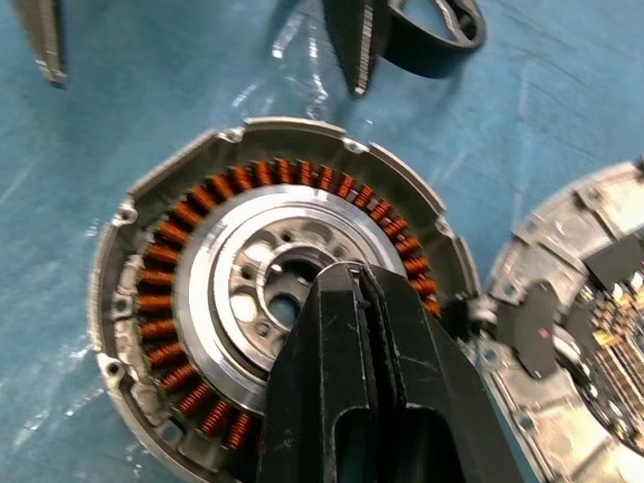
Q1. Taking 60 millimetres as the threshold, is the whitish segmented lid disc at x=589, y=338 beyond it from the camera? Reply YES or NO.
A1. YES

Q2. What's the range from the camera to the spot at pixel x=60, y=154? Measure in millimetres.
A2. 132 millimetres

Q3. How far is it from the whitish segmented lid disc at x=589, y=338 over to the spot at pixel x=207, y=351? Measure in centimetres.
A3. 9.4 centimetres

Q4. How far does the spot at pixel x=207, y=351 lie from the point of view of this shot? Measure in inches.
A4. 3.8 inches

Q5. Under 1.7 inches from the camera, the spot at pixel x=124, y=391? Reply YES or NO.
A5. NO

